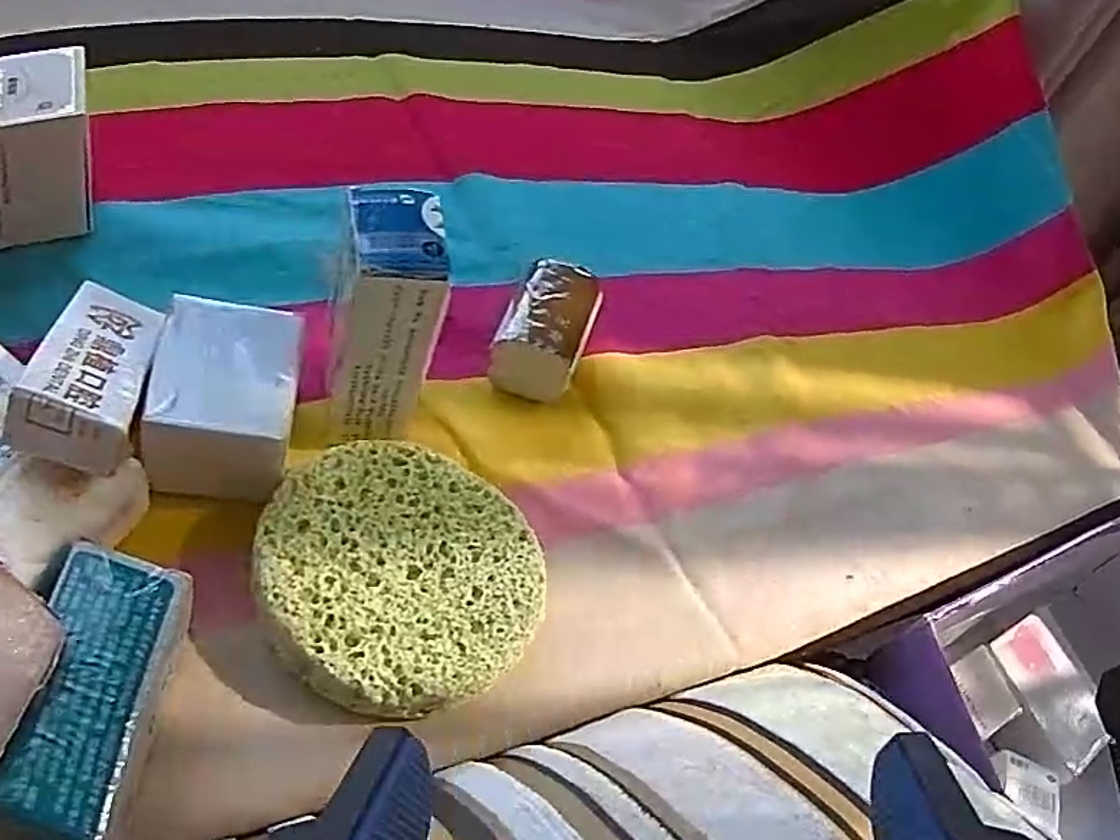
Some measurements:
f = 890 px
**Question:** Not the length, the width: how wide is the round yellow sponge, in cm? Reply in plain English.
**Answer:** A gripper closing on the round yellow sponge needs an opening of about 7.7 cm.

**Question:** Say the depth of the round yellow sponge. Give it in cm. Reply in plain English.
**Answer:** From where the picture was taken, the round yellow sponge is about 22.4 cm away.

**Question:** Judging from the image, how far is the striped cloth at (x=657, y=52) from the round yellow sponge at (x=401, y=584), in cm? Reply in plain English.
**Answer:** As the crow flies, the striped cloth at (x=657, y=52) to the round yellow sponge at (x=401, y=584) is 43.0 cm.

